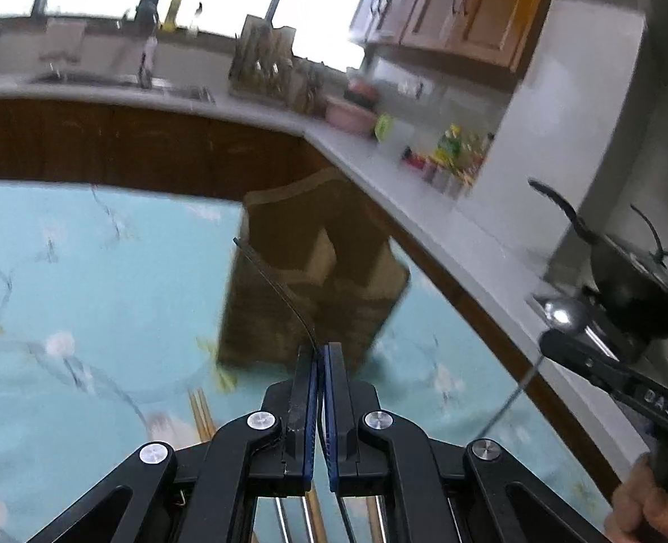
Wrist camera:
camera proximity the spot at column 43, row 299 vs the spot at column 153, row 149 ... the spot at column 43, row 299
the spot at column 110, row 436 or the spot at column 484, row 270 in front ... the spot at column 110, row 436
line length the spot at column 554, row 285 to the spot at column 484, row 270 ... 305 millimeters
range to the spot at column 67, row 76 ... 1010 millimeters
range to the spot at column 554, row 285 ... 763 millimeters
